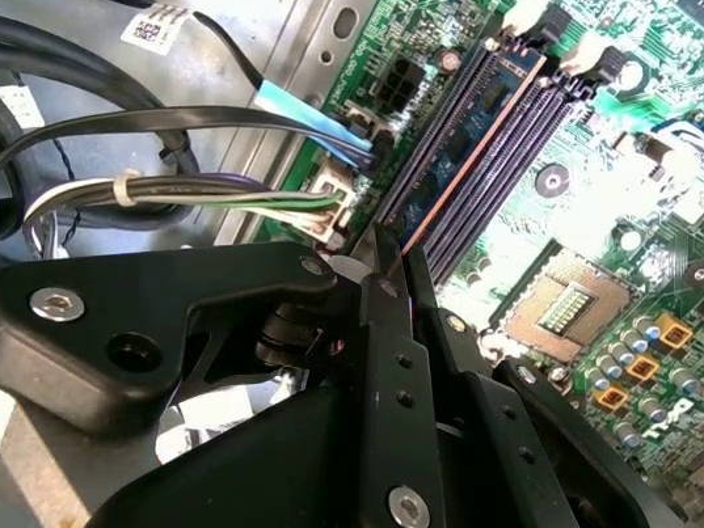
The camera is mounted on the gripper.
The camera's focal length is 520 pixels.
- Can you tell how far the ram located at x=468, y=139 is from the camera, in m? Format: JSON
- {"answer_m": 0.164}
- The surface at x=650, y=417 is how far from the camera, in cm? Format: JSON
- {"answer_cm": 21.8}
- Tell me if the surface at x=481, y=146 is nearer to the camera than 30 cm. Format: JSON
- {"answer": true}
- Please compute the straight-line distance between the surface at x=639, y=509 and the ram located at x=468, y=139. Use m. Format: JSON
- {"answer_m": 0.115}
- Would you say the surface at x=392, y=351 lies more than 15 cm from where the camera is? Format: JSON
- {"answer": false}
